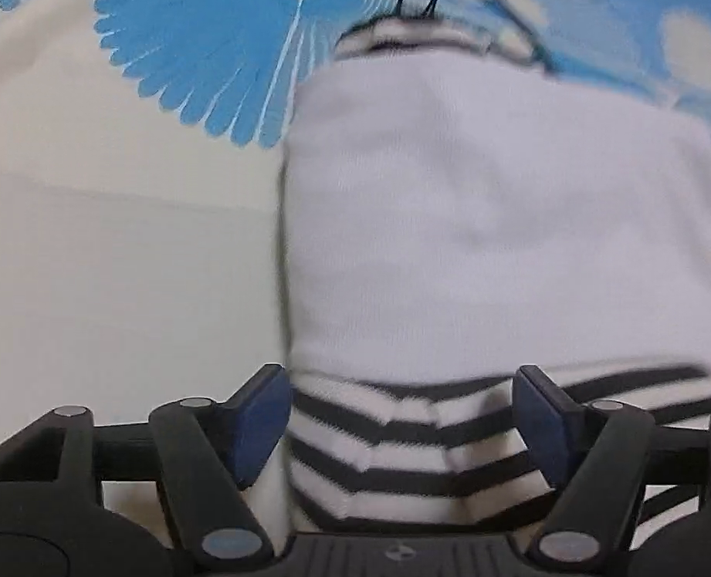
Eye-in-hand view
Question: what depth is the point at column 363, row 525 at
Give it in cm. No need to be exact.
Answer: 16 cm

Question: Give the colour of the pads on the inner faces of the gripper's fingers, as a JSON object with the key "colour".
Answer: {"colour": "dark blue"}

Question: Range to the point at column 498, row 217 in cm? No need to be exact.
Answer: 20 cm

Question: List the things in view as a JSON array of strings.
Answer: ["robot gripper", "folded white fabric", "black-and-white striped fabric", "pale sheet with a blue pattern", "dark cords"]

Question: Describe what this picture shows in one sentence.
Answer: A black two-jawed gripper is positioned over folded fabric, part plain white and part black-and-white striped, lying on a pale sheet with a blue printed pattern.

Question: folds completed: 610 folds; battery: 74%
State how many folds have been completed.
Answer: 610 folds

